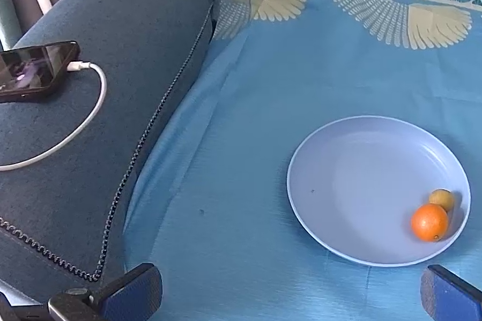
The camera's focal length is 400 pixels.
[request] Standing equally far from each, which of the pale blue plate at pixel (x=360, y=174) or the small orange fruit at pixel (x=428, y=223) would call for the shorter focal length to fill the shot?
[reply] the pale blue plate
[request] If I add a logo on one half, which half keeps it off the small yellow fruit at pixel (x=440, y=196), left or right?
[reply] left
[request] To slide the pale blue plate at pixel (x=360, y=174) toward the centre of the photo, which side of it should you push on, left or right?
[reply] right
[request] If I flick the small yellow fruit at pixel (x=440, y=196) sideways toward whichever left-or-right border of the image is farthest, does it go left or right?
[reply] left
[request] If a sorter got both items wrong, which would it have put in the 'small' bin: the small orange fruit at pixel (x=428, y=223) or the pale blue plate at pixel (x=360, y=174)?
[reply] the pale blue plate
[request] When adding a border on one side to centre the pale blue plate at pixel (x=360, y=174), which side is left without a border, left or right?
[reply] left
